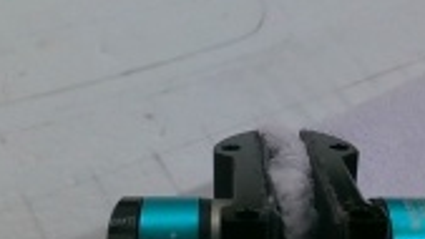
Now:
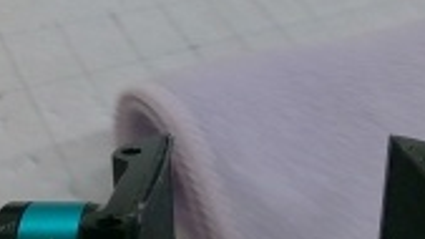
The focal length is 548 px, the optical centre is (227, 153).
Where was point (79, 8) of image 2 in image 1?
[116, 150]
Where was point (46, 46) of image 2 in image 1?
[84, 212]
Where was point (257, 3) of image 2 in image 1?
[312, 122]
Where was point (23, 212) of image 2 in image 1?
on the gripper
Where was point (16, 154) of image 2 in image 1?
out of view
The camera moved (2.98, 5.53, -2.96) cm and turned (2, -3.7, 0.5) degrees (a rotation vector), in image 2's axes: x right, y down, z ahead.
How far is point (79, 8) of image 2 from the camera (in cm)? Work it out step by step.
Same point in image 1: (116, 150)
Lens distortion: small
Corrected for the turn = (116, 150) rotated by (-2, 3.7, -0.5) degrees = (152, 170)
Disparity in y = 170 − 8 = 162 px
Pixels from centre = 170 − 153 = 17 px
Depth = (focal length × move down − pixels from centre × move ahead) / disparity = (548 × 5.53 − 17 × (-2.96)) / 162 = (3030.44 − (-50.32)) / 162 = 3080.76 / 162 = 19.0 cm
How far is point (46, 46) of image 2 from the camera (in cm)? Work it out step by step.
Same point in image 1: (84, 212)
Lens distortion: small
Corrected for the turn = (84, 212) rotated by (-2, 3.7, -0.5) degrees = (121, 232)
Disparity in y = 232 − 46 = 186 px
Pixels from centre = 232 − 153 = 79 px
Depth = (focal length × move down − pixels from centre × move ahead) / disparity = (548 × 5.53 − 79 × (-2.96)) / 186 = (3030.44 − (-233.84)) / 186 = 3264.28 / 186 = 17.5 cm
